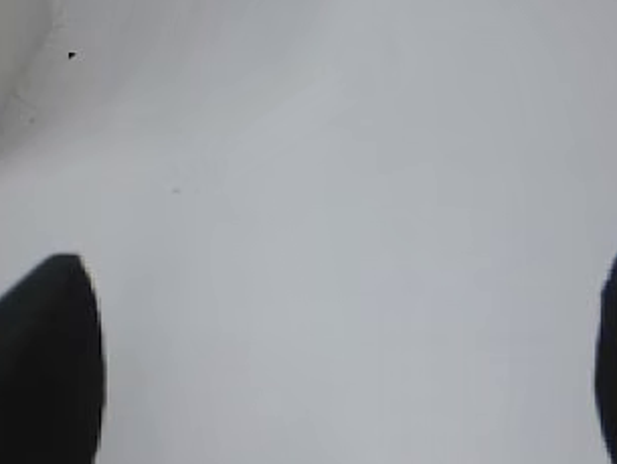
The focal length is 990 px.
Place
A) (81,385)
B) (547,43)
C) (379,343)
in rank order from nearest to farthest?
1. (81,385)
2. (379,343)
3. (547,43)

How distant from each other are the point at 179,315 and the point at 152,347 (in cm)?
1.5

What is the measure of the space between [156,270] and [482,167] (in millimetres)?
139

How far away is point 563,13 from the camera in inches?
17.67

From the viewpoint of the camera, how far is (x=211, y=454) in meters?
0.36

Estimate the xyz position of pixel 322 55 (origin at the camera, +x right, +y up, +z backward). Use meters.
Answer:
(0.006, 0.080, -0.448)

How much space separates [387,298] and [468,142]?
0.08 meters

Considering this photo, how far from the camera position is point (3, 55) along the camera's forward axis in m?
0.43

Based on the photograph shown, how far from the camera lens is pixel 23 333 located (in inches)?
3.94

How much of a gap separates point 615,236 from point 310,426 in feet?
0.46

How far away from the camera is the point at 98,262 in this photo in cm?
40.5

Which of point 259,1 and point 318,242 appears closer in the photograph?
point 318,242

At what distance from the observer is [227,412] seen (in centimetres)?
37.0

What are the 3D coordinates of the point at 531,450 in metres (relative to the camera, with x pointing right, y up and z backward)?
(0.078, -0.075, -0.353)

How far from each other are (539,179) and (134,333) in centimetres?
17.2

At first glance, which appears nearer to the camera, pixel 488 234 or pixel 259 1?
pixel 488 234

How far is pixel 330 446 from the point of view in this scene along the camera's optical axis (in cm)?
36.0

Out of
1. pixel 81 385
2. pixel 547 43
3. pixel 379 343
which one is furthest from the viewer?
pixel 547 43

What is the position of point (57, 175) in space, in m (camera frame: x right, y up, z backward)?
(-0.106, 0.024, -0.427)

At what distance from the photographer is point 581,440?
353 millimetres

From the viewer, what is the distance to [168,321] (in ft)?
1.28

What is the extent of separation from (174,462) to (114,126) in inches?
5.95
